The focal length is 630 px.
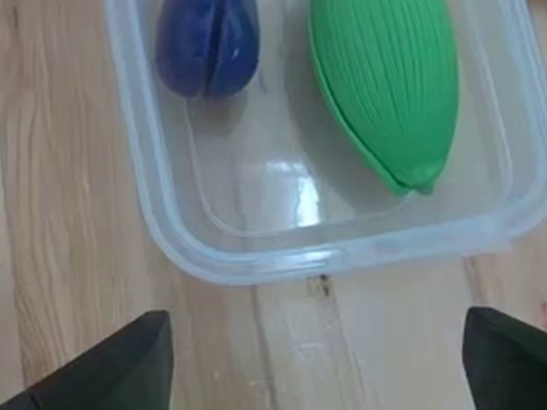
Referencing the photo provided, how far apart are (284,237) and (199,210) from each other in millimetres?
31

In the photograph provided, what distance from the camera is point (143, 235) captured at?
211mm

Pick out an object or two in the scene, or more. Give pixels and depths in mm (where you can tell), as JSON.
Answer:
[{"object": "ribbed green vegetable", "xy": [384, 45], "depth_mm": 193}, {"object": "dark purple eggplant", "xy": [207, 22], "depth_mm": 195}, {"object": "clear rectangular plastic tub", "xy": [320, 87]}]

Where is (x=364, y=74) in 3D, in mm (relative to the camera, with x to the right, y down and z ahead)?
(28, -40, 196)

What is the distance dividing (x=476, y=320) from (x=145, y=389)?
0.054m

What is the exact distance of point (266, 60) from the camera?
9.17 inches

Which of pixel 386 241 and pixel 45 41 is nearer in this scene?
pixel 386 241

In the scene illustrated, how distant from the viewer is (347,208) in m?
0.224

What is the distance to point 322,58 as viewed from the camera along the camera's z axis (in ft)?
0.675

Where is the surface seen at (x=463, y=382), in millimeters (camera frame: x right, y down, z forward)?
(66, 62, 216)

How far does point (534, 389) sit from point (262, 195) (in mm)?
146

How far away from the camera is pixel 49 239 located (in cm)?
20.5

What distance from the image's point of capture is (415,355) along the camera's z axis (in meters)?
0.216

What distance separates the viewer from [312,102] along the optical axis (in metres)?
0.232

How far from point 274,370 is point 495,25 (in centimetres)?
13.0

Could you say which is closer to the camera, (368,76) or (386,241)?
(386,241)

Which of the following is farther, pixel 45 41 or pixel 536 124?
pixel 45 41

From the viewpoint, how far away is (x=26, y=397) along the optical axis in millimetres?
72
